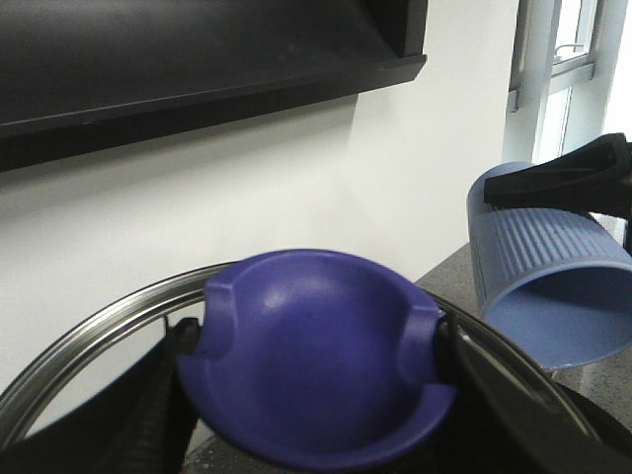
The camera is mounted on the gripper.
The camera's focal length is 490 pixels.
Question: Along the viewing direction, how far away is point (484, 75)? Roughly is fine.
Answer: 69 centimetres

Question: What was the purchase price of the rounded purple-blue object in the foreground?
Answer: The purchase price cannot be determined from the photo.

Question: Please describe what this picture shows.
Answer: The picture shows a rounded purple-blue object in front of a curved metallic rim, with a tilted light blue ribbed container beside a black gripper-like part on the right and a white wall with a black shelf-like fixture behind.

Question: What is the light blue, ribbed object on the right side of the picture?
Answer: It appears to be a cup or similar open container, tilted on its side.

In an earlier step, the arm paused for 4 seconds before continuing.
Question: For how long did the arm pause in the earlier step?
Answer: 4 seconds.

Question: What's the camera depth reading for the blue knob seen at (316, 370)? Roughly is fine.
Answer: 12 centimetres

